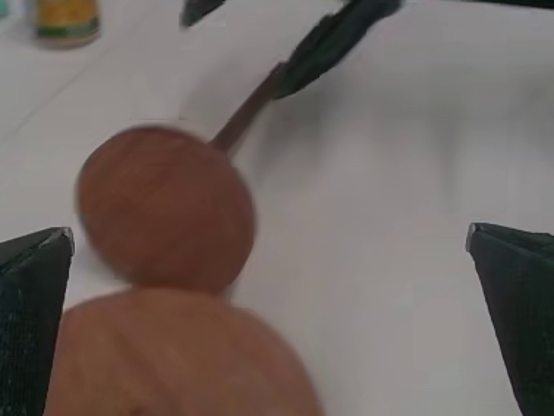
Which is the more distant of the point at column 305, row 413 and the point at column 516, row 374?

the point at column 305, row 413

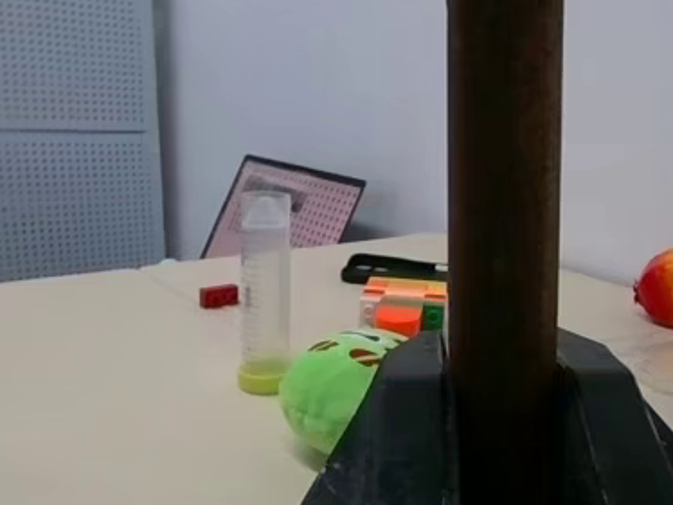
Which is the more distant of the point at column 317, row 196 and the point at column 447, row 360?

the point at column 317, row 196

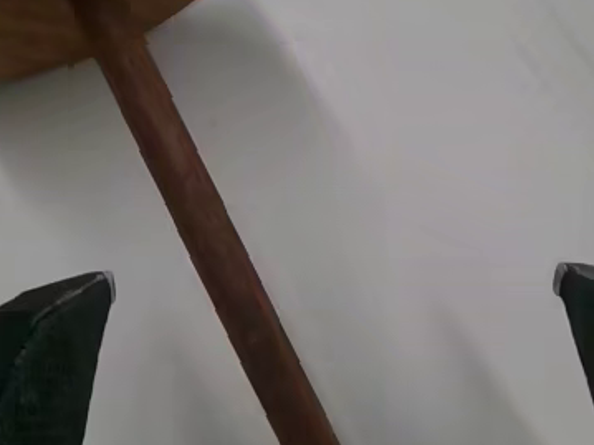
Which is the more distant of the point at column 578, row 291 and the point at column 407, row 315?

the point at column 407, row 315

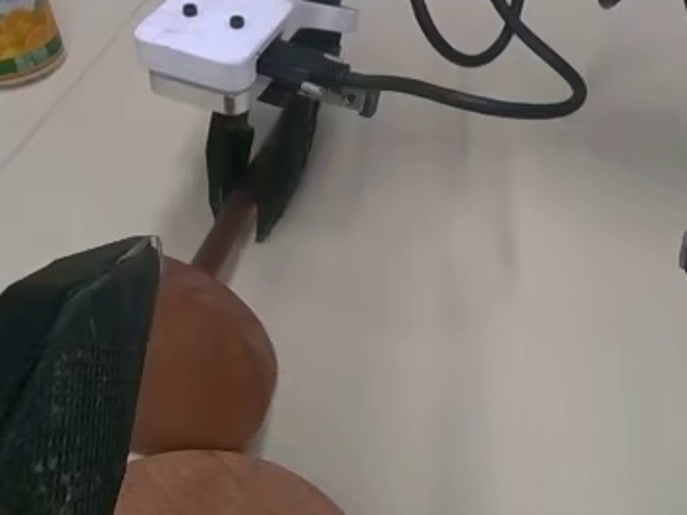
Which is the more distant of the point at column 327, row 284 and the point at column 494, row 502?

the point at column 327, row 284

